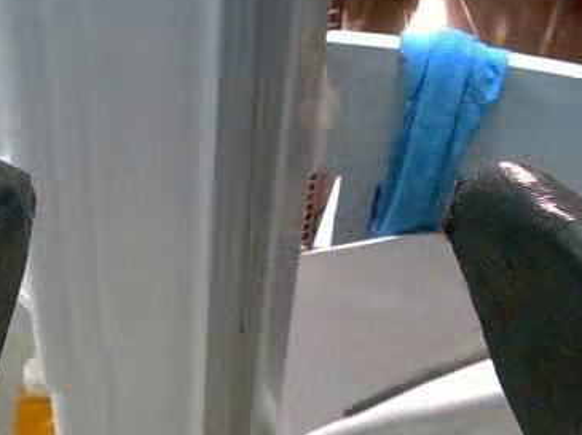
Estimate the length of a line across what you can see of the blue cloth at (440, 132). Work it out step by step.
Actual span ~ 23.4 cm
Opposite edges: (423, 229), (458, 31)
Span in the image = sqrt((458 - 423)**2 + (229 - 31)**2) = 201 px
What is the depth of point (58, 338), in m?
0.287
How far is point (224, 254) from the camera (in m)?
0.307
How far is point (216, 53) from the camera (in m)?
0.262
